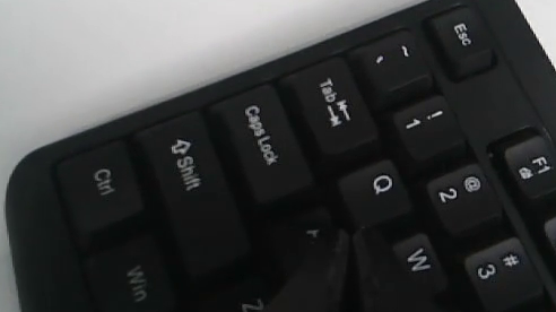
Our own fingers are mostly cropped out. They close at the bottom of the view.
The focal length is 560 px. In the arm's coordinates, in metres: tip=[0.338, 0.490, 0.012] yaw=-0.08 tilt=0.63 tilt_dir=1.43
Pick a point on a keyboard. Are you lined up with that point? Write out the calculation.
Keyboard: at (427, 126)
Spot straight below the gripper: (343, 298)
Gap right in the picture ≈ 0.019 m
Gap up in the picture ≈ 0.041 m
Picture right, in the arm's axes = (cos(yaw), sin(yaw)) = (cos(-0.08), sin(-0.08)) = (0.997, -0.080)
Picture up, in the arm's axes = (-sin(yaw), cos(yaw)) = (0.080, 0.997)
Move = gap right × picture right + gap up × picture up = 0.019 × (0.997, -0.080) + 0.041 × (0.080, 0.997) = (0.022, 0.039) m
New position = tip + move = (0.338, 0.490) + (0.022, 0.039) = (0.360, 0.529) m
Length of the move = √(0.022² + 0.039²) = 0.045 m
Lined up (within 0.02 m)? 0.045 ≥ 0.02, so no
